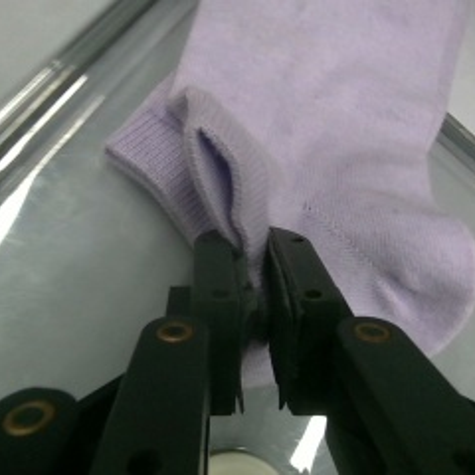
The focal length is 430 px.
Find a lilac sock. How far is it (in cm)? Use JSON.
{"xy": [280, 137], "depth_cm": 10.7}
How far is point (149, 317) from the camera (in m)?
0.109
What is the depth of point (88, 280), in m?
0.106
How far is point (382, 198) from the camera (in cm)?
10.3
